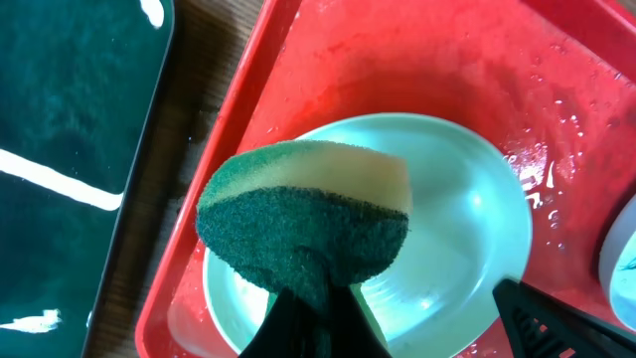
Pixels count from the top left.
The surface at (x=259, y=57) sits 5.6 in from the camera.
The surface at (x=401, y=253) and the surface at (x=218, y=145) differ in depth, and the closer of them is the surface at (x=218, y=145).
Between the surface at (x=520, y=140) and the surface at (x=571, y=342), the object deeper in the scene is the surface at (x=520, y=140).
